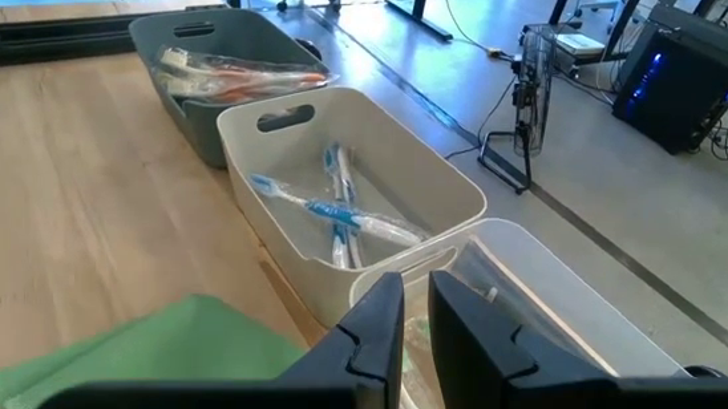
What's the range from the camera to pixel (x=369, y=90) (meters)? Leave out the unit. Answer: 2.323
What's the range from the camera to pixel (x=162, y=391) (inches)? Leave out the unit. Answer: 1.4
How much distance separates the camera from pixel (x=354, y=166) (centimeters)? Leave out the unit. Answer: 42.2
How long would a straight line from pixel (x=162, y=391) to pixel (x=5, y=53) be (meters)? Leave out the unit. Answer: 0.638
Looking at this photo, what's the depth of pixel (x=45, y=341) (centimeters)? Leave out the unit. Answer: 26.9
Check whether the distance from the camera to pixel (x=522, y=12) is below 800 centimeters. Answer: Yes
